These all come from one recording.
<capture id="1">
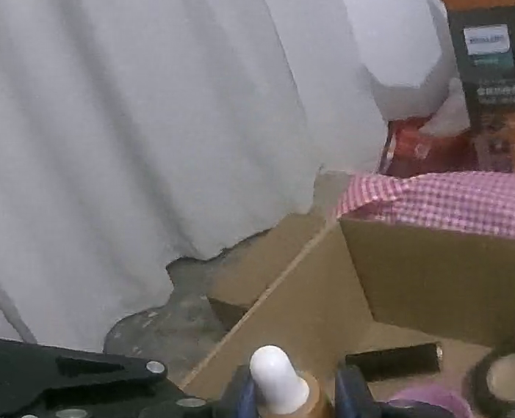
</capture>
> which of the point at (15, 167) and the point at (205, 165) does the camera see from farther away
point at (205, 165)
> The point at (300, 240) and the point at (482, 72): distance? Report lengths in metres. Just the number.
0.54
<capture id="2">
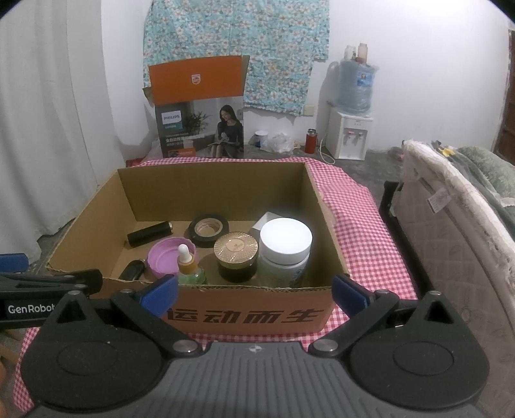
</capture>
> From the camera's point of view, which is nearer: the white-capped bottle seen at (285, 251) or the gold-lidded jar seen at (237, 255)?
white-capped bottle
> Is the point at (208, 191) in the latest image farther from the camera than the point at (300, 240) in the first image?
Nope.
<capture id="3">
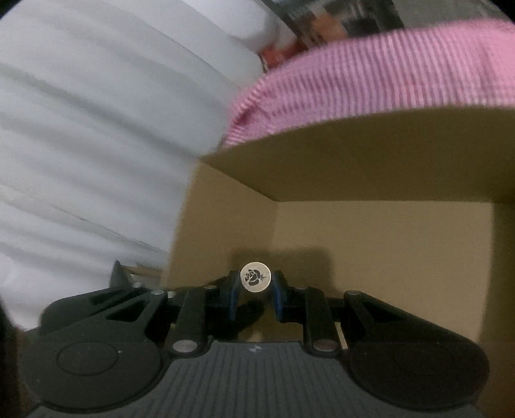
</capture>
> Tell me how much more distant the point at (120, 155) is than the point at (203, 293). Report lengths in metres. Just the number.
0.84
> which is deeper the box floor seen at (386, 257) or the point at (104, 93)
point at (104, 93)
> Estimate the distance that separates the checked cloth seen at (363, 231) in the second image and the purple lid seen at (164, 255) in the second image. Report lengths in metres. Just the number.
0.31
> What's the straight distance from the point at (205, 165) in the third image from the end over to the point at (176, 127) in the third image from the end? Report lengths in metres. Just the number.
0.14
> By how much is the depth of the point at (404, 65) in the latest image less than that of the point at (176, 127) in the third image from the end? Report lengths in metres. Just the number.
1.22
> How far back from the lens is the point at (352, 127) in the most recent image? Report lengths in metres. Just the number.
0.11
